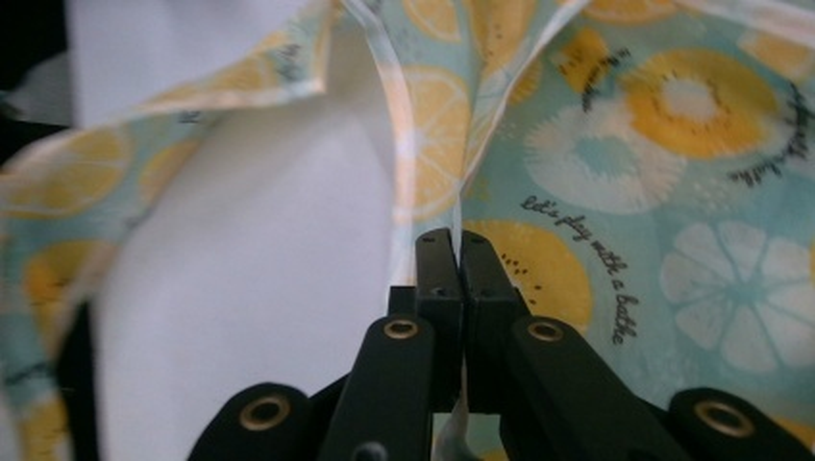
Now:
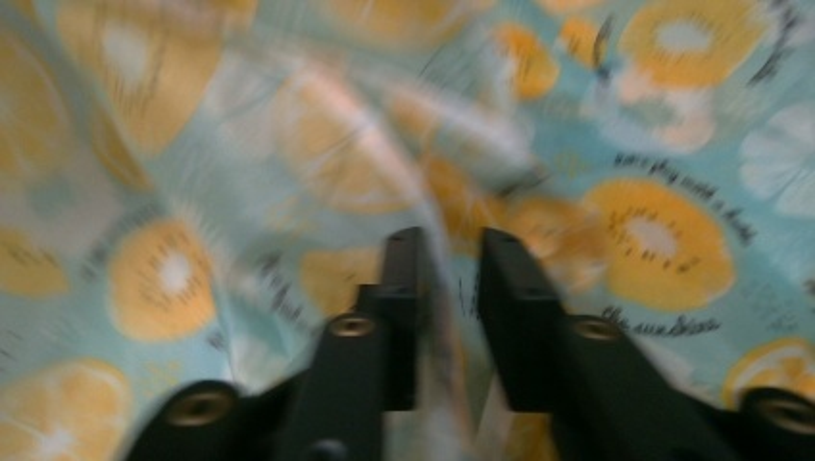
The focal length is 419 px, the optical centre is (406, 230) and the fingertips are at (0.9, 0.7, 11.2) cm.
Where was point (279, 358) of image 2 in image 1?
[789, 263]
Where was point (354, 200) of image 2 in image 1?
out of view
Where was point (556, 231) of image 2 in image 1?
out of view
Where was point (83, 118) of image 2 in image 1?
out of view
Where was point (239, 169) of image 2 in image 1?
[739, 29]
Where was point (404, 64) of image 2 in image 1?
out of view
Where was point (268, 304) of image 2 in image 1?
[749, 204]
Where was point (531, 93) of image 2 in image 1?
out of view
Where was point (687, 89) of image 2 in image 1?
out of view
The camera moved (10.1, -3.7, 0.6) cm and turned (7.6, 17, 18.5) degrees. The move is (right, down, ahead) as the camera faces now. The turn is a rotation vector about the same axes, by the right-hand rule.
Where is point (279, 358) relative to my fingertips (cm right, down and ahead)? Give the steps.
In image 1: (789, 263)
Lens distortion: small
Without the rotation = (789, 263) rotated by (-7.6, -17, -18.5) degrees = (608, 224)
Shift in x = 608 − 279 = 329 px
Pixels from centre = 608 − 406 = 202 px
Depth = (focal length × move right − pixels from centre × move ahead) ÷ shift = (419 × 10.1 − 202 × 0.6) ÷ 329 = (4231.9 − 121.2) ÷ 329 = 4110.7 ÷ 329 = 12.5 cm
Right of the camera = (x − centre x) × depth ÷ focal length = (279 − 406) × 12.5 ÷ 419 = -3.8 cm
Down from the camera = (y − centre y) × depth ÷ focal length = (358 − 230) × 12.5 ÷ 419 = 3.8 cm
From the fingertips = (right, down, depth) − fingertips = (-3.8, 3.8, 12.5) − (0.9, 0.7, 11.2) = (-4.7, 3.1, 1.3) cm
Between the fingers? no
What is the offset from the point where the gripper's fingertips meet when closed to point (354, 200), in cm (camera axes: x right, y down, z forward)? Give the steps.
In image 1: out of view, so can't triangulate
Estimated depth ≈ 14.0 cm
Right of the camera = (x − centre x) × depth ÷ focal length = (354 − 406) × 14.0 ÷ 419 = -1.7 cm
Down from the camera = (y − centre y) × depth ÷ focal length = (200 − 230) × 14.0 ÷ 419 = -1.0 cm
From the fingertips = (right, down, depth) − fingertips = (-1.7, -1.0, 14.0) − (0.9, 0.7, 11.2) = (-2.6, -1.7, 2.8) cm
Between the fingers? no
